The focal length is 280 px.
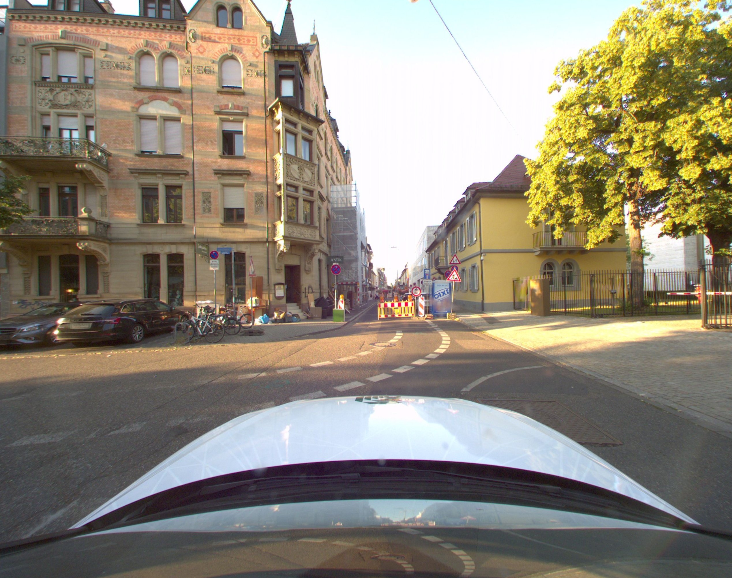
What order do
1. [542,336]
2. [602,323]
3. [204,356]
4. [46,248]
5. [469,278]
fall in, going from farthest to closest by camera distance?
[469,278] > [46,248] > [602,323] > [542,336] > [204,356]

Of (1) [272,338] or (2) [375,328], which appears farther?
(2) [375,328]

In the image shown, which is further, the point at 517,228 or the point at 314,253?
the point at 517,228

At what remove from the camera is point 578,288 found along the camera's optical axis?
1892cm

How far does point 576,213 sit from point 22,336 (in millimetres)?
22607

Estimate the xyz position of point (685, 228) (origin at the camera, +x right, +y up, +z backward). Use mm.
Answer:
(16630, 3093, -14022)

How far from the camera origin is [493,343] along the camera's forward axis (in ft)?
27.1

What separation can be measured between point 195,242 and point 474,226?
698 inches

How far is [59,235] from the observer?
1388 centimetres

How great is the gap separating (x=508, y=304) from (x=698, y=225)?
9.62 m

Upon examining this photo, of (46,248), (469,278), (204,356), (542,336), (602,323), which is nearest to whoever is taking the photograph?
(204,356)

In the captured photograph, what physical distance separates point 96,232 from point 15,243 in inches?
137

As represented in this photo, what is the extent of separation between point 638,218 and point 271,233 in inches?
746

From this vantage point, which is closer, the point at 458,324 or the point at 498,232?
the point at 458,324

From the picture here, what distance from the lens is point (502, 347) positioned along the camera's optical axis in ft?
25.1

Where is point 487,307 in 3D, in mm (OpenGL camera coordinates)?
(8112, -1215, -18335)

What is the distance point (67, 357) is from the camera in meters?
7.98

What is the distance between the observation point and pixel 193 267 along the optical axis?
1568 centimetres

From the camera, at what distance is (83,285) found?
49.8ft

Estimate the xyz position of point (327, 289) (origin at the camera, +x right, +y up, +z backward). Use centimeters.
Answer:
(-292, -1, -2164)

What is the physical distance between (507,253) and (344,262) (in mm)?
12119

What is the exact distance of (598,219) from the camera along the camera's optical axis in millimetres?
14469

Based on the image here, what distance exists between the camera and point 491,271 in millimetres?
18444
